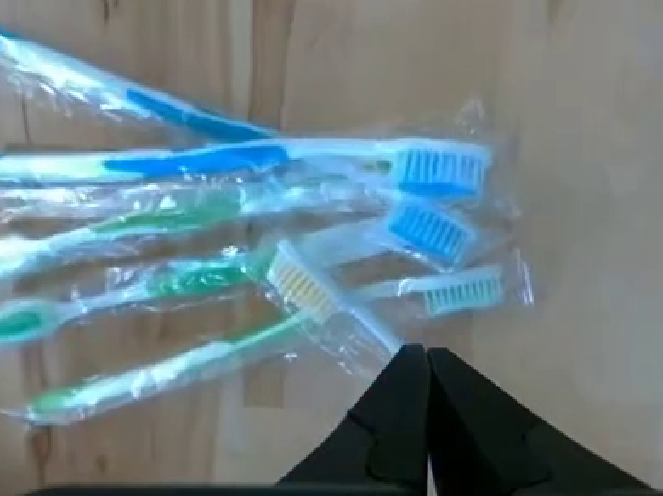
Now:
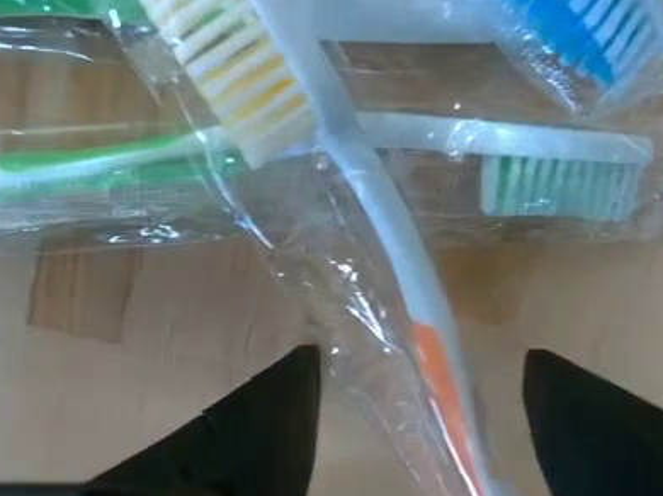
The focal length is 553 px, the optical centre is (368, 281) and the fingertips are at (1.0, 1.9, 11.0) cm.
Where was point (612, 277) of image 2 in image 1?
[516, 326]
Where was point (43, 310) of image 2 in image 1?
[249, 398]
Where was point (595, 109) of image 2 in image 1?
[452, 268]
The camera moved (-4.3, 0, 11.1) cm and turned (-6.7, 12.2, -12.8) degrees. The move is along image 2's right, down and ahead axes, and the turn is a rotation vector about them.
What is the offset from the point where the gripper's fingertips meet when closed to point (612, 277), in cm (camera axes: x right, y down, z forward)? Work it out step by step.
In image 1: (516, 326)
Lens distortion: small
Corrected for the turn = (516, 326) rotated by (6.7, -12.2, 12.8) degrees = (389, 279)
Disparity in x = 389 - 612 = -223 px
Pixels from centre = 389 - 368 = 21 px
Depth = (focal length × move right - pixels from centre × move ahead) / disparity = (553 × (-4.3) - 21 × 11.1) / (-223) = (-2377.9 - 233.1) / (-223) = -2611 / (-223) = 11.7 cm
Right of the camera = (x - centre x) × depth / focal length = (612 - 368) × 11.7 / 553 = 5.2 cm
Down from the camera = (y - centre y) × depth / focal length = (277 - 281) × 11.7 / 553 = -0.1 cm
From the fingertips = (right, down, depth) - fingertips = (5.2, -0.1, 11.7) - (1.0, 1.9, 11.0) = (4.2, -2.0, 0.7) cm
If I closed now, would that point be between the fingertips? maybe
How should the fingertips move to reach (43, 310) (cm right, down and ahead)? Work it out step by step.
In image 1: (249, 398)
Lens distortion: small
Corrected for the turn = (249, 398) rotated by (6.7, -12.2, 12.8) degrees = (104, 294)
Disparity in x = 104 - 43 = 61 px
Pixels from centre = 104 - 368 = -264 px
Depth = (focal length × move right - pixels from centre × move ahead) / disparity = (553 × (-4.3) - (-264) × 11.1) / 61 = (-2377.9 - (-2930.4)) / 61 = 552.5 / 61 = 9.1 cm
Right of the camera = (x - centre x) × depth / focal length = (43 - 368) × 9.1 / 553 = -5.3 cm
Down from the camera = (y - centre y) × depth / focal length = (310 - 281) × 9.1 / 553 = 0.5 cm
From the fingertips = (right, down, depth) - fingertips = (-5.3, 0.5, 9.1) - (1.0, 1.9, 11.0) = (-6.3, -1.4, -1.9) cm
If I closed now, would that point be between the fingertips? no
